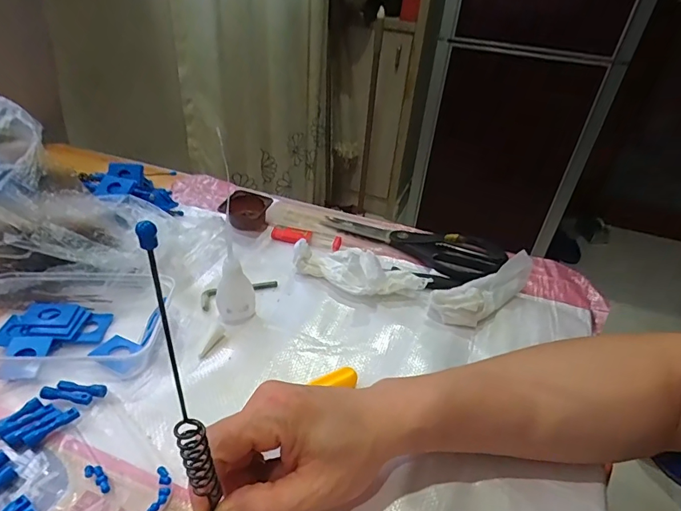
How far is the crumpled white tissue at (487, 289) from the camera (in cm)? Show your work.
Edge pixels: (429, 315), (532, 268)
True span ≈ 11.4 cm
Span in pixels = √((532 − 429)² + (315 − 268)²) = 113 px
Focal length ≈ 440 px
Distance = focal length × true span / span in pixels = 440 × 11.4 / 113 = 44.4 cm
